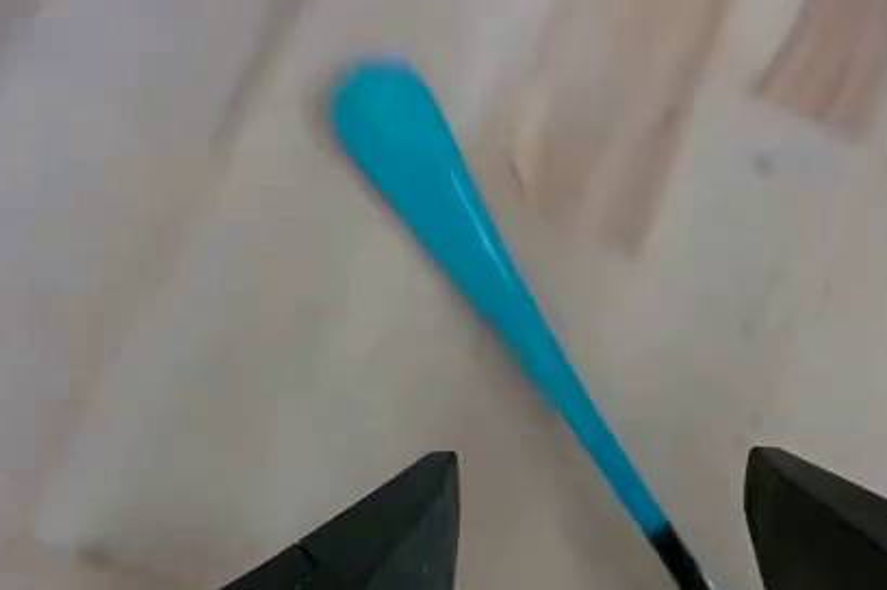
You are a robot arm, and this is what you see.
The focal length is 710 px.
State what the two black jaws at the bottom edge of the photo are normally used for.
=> Gripping and holding objects
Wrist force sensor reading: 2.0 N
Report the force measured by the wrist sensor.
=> 2.0 N
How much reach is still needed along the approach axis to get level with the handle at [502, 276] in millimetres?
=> 46 mm.
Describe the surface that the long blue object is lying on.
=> A light wooden surface
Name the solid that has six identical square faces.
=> A cube
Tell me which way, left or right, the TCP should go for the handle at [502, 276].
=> Left.
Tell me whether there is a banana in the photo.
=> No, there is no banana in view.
